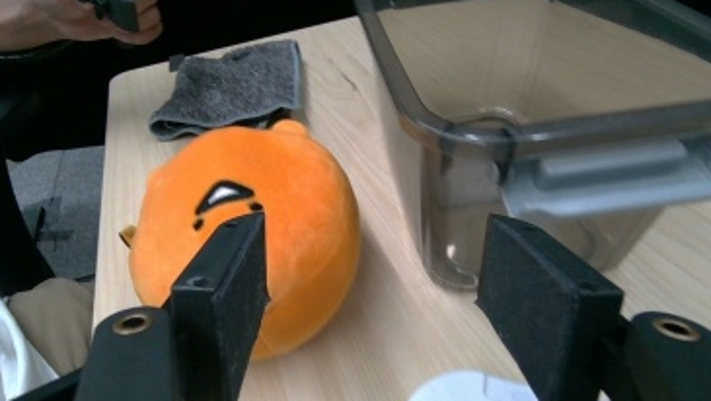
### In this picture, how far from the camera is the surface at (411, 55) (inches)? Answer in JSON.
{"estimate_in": 14.3}

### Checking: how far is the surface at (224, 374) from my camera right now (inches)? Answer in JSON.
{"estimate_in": 2.7}

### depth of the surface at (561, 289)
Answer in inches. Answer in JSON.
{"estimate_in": 2.9}

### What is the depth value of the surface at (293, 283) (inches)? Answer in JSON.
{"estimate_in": 7.1}

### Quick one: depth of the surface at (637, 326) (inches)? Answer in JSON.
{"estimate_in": 2.6}

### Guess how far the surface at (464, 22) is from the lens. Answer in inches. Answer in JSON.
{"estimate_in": 14.2}

